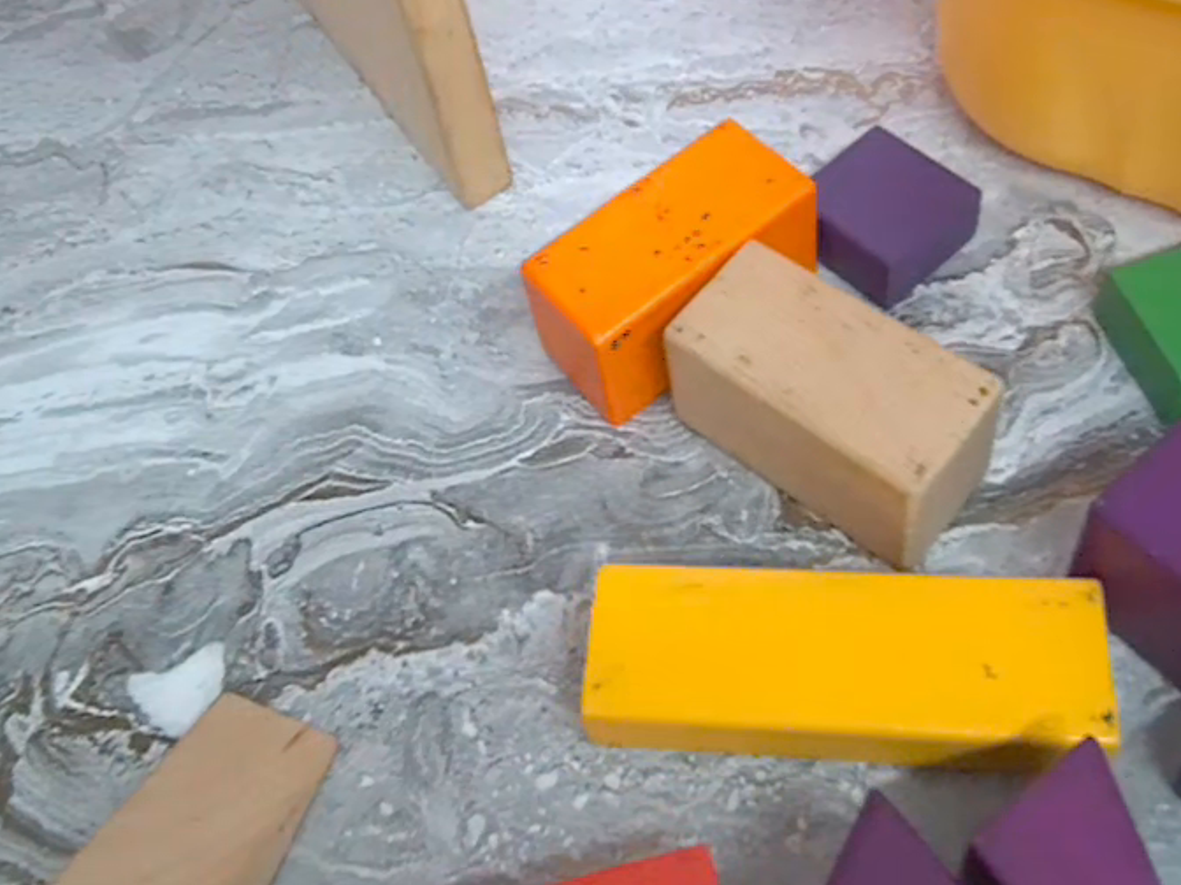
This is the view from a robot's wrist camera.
Before I go further, how long is the yellow block near <731, 661>? Answer: 9.0 centimeters.
Let's figure out how wide the yellow block near <731, 661> is. Answer: 3.1 centimeters.
